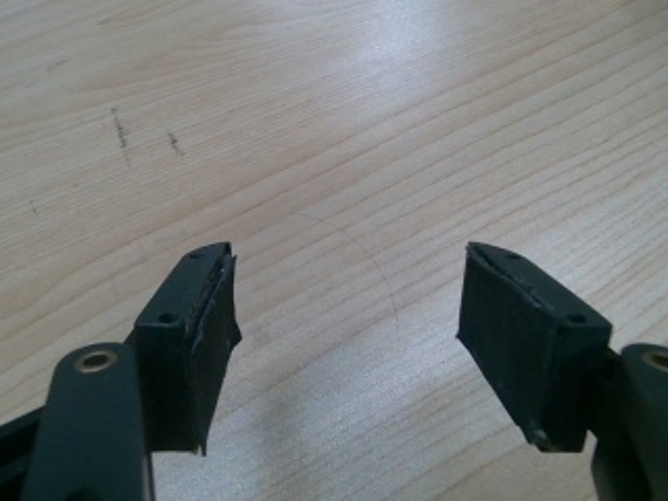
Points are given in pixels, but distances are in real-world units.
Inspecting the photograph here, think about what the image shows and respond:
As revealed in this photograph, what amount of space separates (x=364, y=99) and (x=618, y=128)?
0.329 feet

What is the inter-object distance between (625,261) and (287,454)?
12.2 cm

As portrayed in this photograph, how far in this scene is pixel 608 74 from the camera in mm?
199

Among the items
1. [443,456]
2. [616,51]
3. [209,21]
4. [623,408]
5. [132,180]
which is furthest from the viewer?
[209,21]

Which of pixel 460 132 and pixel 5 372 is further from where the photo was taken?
pixel 460 132

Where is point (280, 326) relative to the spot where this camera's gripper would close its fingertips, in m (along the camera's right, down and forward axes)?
(-0.018, 0.017, 0.031)

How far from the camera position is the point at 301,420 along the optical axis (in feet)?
0.425

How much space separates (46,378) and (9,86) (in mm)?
168

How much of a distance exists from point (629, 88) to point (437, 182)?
0.310 ft

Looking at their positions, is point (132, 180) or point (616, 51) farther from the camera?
point (616, 51)

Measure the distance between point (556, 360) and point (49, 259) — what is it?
169 mm

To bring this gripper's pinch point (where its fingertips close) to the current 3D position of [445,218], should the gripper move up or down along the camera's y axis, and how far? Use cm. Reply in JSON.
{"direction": "up", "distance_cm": 1.9}

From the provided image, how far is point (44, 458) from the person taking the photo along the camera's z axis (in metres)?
0.050

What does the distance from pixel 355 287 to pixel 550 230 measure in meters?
0.069

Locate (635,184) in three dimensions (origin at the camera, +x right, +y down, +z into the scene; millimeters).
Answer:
(107, -23, 168)

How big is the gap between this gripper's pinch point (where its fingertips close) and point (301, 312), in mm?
38

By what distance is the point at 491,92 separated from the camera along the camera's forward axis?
198 millimetres

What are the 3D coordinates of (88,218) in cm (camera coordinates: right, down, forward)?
(-9.7, -1.3, 17.3)

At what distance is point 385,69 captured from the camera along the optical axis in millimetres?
210

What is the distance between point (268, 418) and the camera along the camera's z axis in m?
0.130

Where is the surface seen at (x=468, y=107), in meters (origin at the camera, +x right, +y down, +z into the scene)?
(0.056, -0.060, 0.193)

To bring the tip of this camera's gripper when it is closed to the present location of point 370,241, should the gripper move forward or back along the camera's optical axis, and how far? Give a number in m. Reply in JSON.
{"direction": "forward", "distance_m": 0.047}

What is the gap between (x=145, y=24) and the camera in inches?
9.54

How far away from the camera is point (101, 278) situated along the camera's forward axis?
0.158 meters

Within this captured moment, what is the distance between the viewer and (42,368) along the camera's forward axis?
0.461ft

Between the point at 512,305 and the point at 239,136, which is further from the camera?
the point at 239,136

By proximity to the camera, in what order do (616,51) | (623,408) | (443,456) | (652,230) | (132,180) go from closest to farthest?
(623,408)
(443,456)
(652,230)
(132,180)
(616,51)
